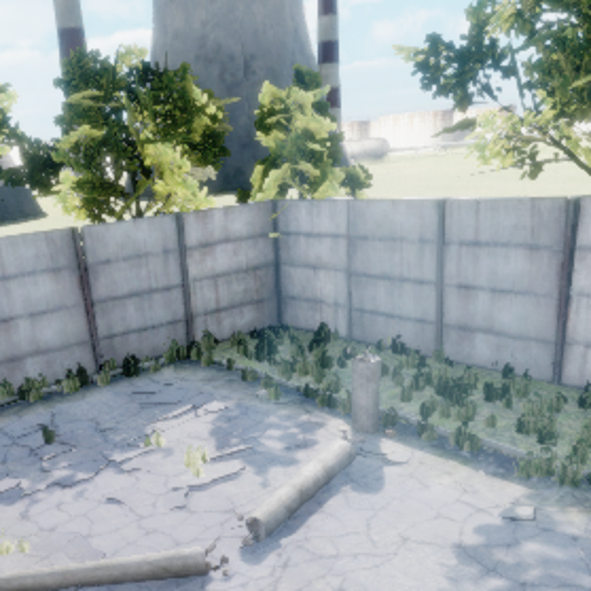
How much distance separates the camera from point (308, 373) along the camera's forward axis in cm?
1621

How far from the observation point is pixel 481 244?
15828 mm

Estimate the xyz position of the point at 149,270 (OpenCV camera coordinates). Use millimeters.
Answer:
(-3930, -589, 17987)

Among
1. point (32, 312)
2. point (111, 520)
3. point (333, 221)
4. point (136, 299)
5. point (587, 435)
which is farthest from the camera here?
point (333, 221)

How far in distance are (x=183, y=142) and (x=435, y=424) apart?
13.7 meters

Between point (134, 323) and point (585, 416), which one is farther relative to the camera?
point (134, 323)

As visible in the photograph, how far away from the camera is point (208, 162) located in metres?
22.5

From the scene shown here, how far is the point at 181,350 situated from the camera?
18.1m

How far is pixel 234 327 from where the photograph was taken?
2011 cm

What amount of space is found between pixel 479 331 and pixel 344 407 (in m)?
4.20

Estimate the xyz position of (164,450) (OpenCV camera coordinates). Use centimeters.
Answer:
(-245, 287, 1207)

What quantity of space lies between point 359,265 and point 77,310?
24.1 ft

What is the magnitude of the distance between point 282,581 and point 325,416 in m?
5.78

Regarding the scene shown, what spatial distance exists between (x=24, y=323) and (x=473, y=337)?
10.6m

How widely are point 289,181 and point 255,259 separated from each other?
251 cm

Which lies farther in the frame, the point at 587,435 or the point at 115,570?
the point at 587,435

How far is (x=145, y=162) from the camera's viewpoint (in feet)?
77.9

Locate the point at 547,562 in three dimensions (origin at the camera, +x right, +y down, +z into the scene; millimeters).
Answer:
(3100, 3359, 8492)

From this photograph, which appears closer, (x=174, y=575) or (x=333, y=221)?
(x=174, y=575)

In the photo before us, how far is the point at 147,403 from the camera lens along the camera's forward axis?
14.6 metres

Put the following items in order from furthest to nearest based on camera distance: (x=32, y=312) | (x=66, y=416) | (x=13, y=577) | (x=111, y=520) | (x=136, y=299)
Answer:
1. (x=136, y=299)
2. (x=32, y=312)
3. (x=66, y=416)
4. (x=111, y=520)
5. (x=13, y=577)

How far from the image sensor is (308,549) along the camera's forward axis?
8.79 meters
